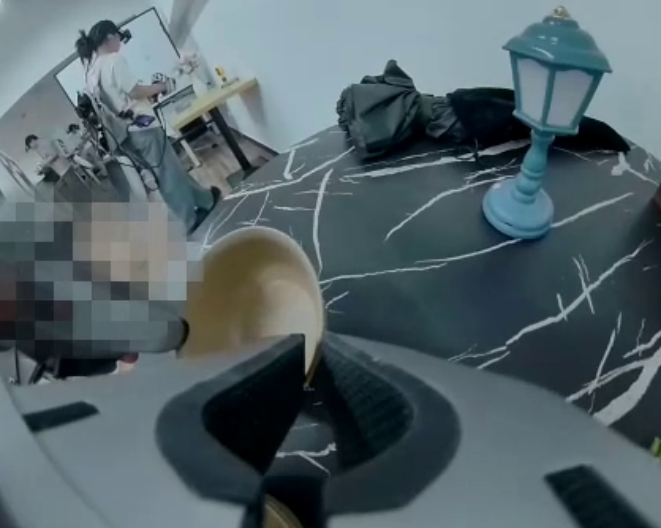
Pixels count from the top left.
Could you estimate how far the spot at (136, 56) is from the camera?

The camera is 127.8 cm from the spot at (136, 56).

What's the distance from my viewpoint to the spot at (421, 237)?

Its depth is about 23.7 cm.

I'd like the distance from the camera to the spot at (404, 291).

Approximately 21.3 cm.

